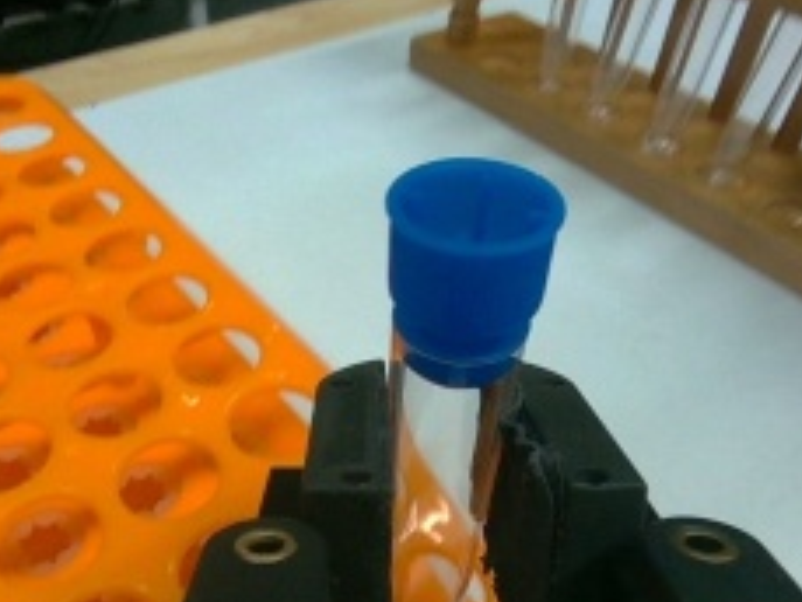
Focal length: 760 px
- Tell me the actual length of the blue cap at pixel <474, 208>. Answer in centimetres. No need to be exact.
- About 2 cm, I think.
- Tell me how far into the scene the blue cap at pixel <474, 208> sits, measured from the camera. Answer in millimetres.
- Estimated at 72 mm.
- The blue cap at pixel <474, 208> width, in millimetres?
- 14 mm wide.
